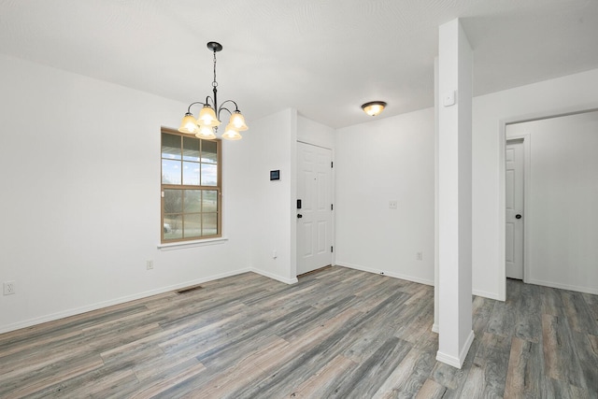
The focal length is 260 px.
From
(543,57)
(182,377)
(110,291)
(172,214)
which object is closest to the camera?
(182,377)

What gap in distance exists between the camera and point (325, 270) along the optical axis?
448 cm

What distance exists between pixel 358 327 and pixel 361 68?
260cm

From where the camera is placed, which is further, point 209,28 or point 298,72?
point 298,72

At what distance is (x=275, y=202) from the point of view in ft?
13.2

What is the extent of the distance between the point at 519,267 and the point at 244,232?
4295mm

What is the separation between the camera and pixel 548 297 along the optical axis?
3.18 m

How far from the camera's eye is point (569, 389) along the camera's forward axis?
1.66 metres

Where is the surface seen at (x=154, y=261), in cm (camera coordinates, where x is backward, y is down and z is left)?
(-332, 80, 187)

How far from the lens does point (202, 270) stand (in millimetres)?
3785

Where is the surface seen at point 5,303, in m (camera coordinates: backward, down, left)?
(-2.40, 0.97, 2.75)

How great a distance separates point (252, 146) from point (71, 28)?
8.52 feet

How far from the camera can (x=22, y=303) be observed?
2.49m

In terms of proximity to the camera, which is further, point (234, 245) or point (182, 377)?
point (234, 245)

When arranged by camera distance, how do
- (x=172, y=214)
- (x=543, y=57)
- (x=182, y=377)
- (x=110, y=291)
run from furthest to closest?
(x=172, y=214)
(x=110, y=291)
(x=543, y=57)
(x=182, y=377)

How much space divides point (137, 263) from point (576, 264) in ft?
18.6

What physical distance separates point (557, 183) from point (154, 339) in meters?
5.20

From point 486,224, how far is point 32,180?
16.5ft

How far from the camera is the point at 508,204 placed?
394cm

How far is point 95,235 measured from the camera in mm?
2887

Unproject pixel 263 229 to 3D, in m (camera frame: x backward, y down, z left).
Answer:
(-4.21, 0.49, 0.58)

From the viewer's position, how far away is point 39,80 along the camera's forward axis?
8.45 feet

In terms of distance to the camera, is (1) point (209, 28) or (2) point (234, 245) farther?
(2) point (234, 245)
